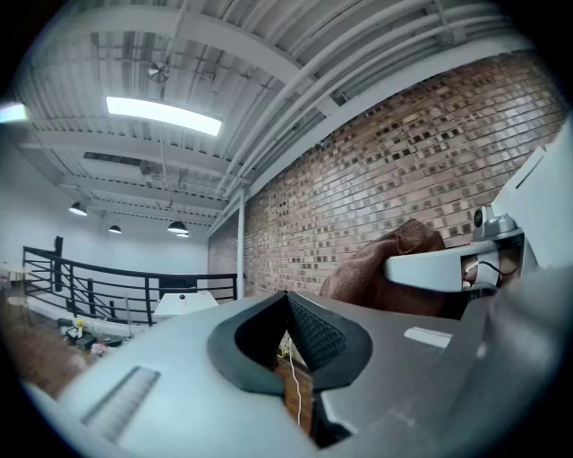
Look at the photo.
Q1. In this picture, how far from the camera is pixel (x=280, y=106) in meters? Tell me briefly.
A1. 1.4 m, roughly.

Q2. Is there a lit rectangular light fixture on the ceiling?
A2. Yes, a lit rectangular light fixture is mounted on the ceiling.

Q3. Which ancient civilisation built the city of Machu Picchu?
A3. The Inca civilisation

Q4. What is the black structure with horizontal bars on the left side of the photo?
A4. It is a railing.

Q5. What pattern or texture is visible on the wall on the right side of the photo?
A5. Rows of bricks in varied shades

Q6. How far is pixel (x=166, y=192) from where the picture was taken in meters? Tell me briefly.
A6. 2.9 m, roughly.

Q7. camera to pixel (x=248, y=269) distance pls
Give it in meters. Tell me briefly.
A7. About 2.2 m from the camera.

